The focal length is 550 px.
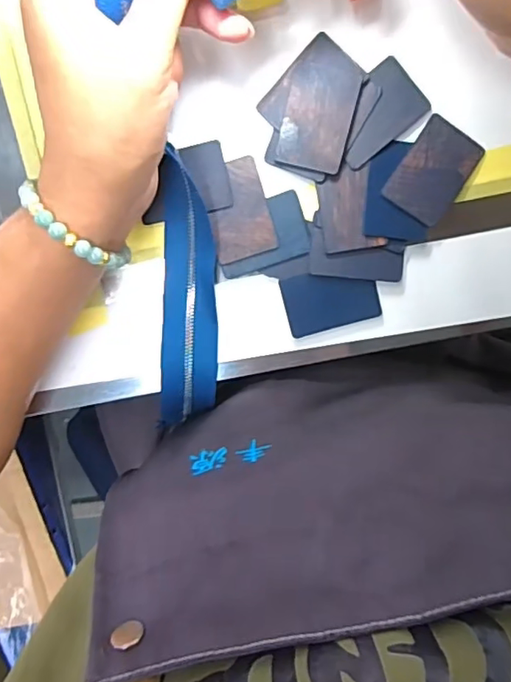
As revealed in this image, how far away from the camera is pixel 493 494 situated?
21.6 cm

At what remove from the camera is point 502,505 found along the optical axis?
0.21 m

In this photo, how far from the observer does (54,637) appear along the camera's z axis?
220mm

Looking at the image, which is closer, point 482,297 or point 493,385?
point 482,297

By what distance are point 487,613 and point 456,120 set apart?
9.44 inches

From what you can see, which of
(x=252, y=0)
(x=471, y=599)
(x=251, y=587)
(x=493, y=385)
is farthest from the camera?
(x=493, y=385)

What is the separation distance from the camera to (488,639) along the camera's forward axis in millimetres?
189

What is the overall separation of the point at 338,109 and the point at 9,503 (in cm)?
42.7

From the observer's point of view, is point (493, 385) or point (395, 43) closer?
point (395, 43)

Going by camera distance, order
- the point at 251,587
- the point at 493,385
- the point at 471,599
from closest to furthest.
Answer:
1. the point at 471,599
2. the point at 251,587
3. the point at 493,385

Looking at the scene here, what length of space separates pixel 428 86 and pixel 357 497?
21.6 cm

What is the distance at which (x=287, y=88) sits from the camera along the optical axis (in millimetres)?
290

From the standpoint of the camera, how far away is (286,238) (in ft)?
0.99

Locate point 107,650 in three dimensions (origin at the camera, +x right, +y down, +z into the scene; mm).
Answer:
(-54, 112, 200)

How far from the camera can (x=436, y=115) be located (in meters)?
0.29

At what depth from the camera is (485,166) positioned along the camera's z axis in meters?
0.30

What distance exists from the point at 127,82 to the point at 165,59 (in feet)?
0.06

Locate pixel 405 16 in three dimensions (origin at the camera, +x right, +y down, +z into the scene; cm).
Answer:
(7.8, -16.8, 28.8)

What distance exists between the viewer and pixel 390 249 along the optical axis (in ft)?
0.99

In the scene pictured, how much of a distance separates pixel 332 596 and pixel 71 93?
8.59 inches

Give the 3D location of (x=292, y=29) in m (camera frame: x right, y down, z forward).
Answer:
(0.019, -0.162, 0.291)

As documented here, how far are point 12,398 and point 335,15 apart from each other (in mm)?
257

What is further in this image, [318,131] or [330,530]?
[318,131]
